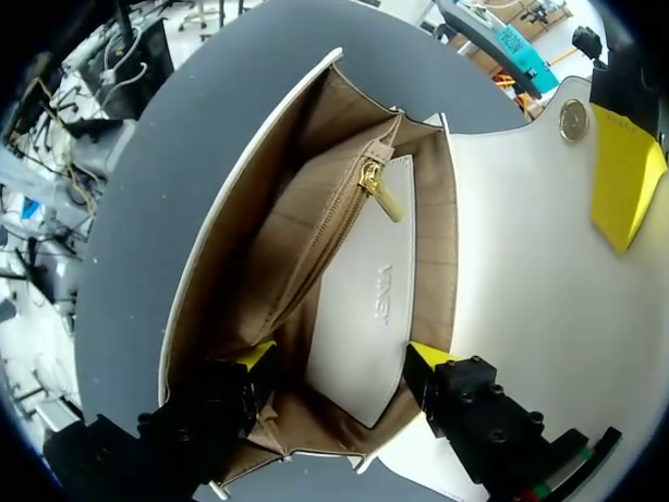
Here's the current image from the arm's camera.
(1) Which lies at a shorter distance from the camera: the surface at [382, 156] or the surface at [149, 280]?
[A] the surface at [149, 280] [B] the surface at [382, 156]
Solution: [B] the surface at [382, 156]
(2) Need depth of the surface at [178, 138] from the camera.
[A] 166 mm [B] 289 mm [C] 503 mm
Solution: [A] 166 mm
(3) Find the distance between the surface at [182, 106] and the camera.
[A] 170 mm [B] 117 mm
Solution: [A] 170 mm
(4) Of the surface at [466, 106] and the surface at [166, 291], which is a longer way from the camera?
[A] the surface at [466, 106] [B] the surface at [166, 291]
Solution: [A] the surface at [466, 106]
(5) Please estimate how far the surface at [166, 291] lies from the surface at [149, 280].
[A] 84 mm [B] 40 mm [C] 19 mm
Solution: [C] 19 mm
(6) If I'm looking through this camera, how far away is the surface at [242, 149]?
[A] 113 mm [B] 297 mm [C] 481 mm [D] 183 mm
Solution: [D] 183 mm
